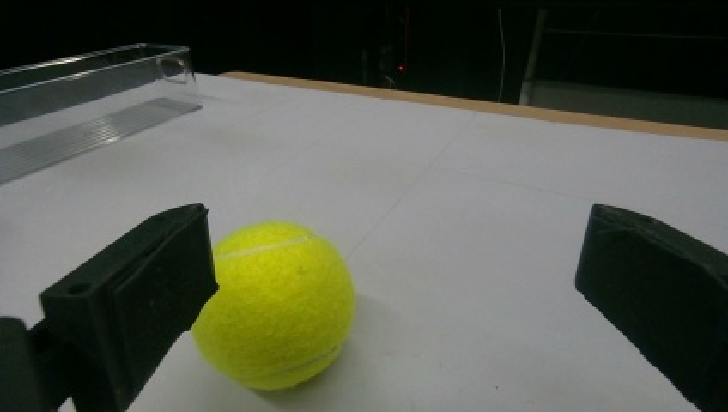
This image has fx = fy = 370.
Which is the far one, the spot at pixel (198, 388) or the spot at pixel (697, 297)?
The spot at pixel (198, 388).
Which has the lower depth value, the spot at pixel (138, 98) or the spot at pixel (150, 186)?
The spot at pixel (150, 186).
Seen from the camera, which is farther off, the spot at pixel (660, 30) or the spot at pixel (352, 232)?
The spot at pixel (660, 30).
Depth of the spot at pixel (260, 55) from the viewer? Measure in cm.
135.6cm.
